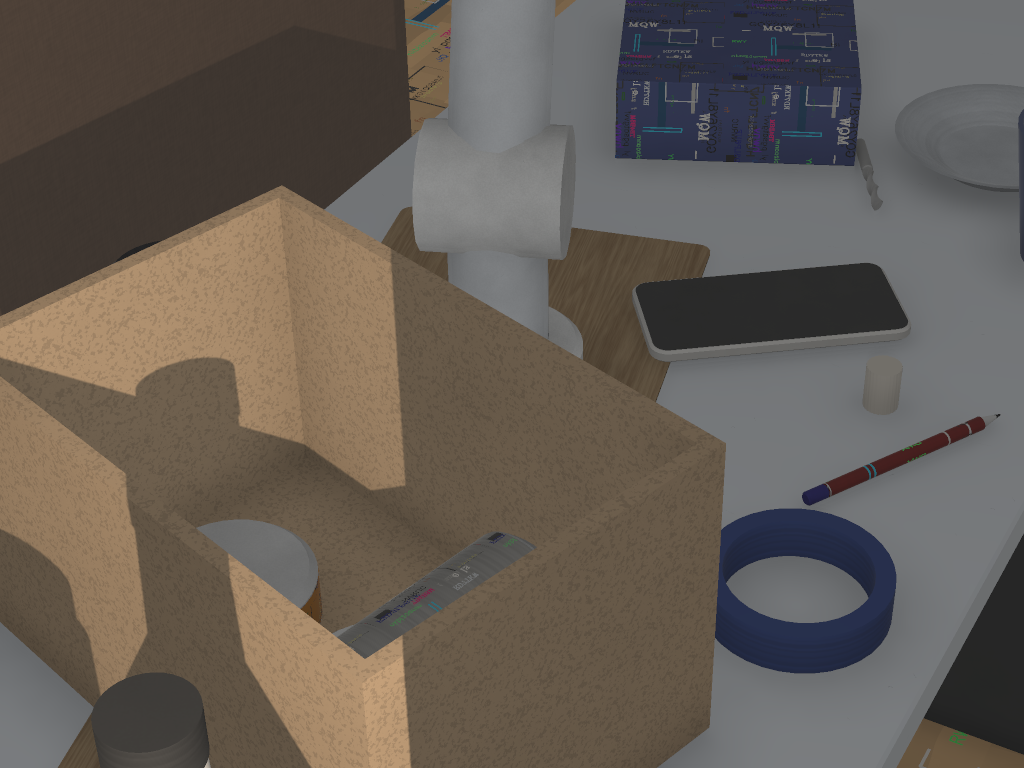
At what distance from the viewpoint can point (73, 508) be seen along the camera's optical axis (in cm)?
86.4

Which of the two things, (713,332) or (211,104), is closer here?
(713,332)

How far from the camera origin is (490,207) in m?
1.043

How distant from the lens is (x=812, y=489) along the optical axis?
1.067 m

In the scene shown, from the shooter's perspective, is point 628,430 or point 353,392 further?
point 353,392

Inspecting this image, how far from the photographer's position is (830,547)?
40.34 inches

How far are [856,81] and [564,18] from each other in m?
0.299

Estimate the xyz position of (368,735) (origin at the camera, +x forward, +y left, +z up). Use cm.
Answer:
(74.4, 5.4, -13.1)

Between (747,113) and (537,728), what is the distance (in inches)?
24.54

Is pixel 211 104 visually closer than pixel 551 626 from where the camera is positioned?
No

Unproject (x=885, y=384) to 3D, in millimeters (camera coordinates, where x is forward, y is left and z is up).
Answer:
(1119, -210, 0)

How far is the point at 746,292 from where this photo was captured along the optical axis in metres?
1.217

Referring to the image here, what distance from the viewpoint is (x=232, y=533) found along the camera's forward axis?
3.254 ft

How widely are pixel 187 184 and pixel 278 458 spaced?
761mm

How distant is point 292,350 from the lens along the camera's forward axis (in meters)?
1.059

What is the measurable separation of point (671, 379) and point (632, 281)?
10.3cm

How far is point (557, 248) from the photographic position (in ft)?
3.456
